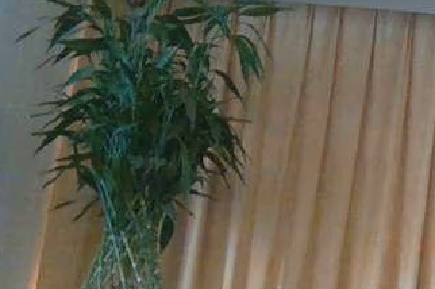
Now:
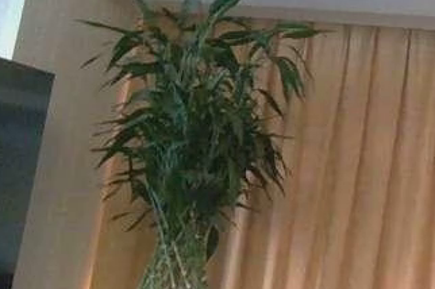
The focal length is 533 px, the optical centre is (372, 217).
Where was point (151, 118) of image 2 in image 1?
[97, 99]
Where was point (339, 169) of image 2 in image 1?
[303, 155]
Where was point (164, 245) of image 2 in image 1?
[112, 235]
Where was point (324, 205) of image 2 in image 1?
[288, 194]
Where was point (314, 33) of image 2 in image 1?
[275, 10]
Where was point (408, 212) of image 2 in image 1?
[375, 200]
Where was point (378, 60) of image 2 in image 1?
[344, 41]
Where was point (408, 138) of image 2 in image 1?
[375, 123]
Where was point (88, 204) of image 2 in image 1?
[34, 193]
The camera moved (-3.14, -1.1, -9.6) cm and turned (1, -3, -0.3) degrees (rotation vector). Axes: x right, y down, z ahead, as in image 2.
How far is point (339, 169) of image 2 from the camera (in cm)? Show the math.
Same point in image 1: (303, 155)
Lens distortion: small
Corrected for the turn = (303, 155) rotated by (-1, 3, 0.3) degrees = (332, 164)
Disparity in x = 332 - 339 = -7 px, too small to triangulate
Estimated depth ~ 275.4 cm
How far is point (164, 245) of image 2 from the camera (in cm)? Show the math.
Same point in image 1: (112, 235)
Lens distortion: small
Corrected for the turn = (112, 235) rotated by (-1, 3, 0.3) degrees = (145, 243)
Disparity in x = 145 - 164 = -19 px
Pixels from centre = 145 - 372 = -227 px
Depth = (focal length * move right - pixels from centre * move ahead) / disparity = (533 * (-3.14) - (-227) * (-9.6)) / (-19) = (-1673.62 - 2179.2) / (-19) = -3852.82 / (-19) = 202.8 cm
